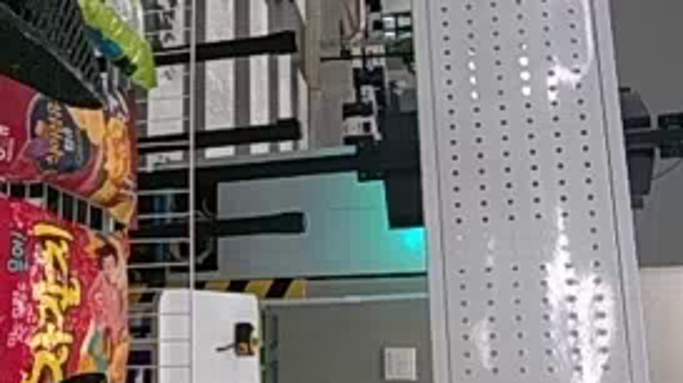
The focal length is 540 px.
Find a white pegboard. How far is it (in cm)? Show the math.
Location: (536, 311)
Endpoints: (426, 184), (623, 173)
Apparent span = √((623 − 426)² + (184 − 173)²) = 197 px
True span ≈ 18.8 cm
Distance from the camera = focal length × true span / apparent span = 540 × 18.8 / 197 = 51.5 cm
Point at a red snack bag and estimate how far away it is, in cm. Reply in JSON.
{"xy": [28, 138], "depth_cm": 38.8}
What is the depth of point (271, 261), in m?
2.242
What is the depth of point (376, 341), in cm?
208.0
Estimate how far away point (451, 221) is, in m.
0.538
